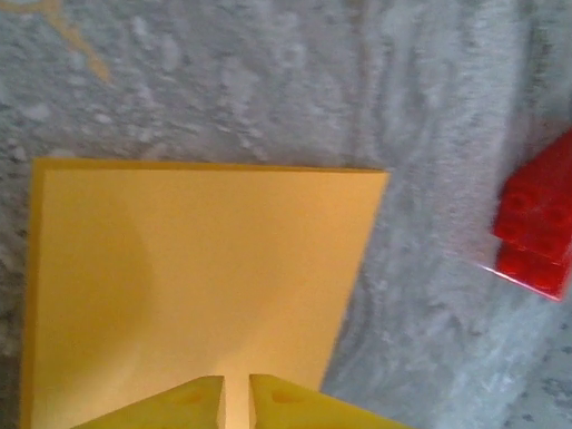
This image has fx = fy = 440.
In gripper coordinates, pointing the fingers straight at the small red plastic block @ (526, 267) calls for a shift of 0.15 meters to the right and 0.04 meters down.
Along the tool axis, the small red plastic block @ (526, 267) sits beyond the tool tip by 0.13 meters.
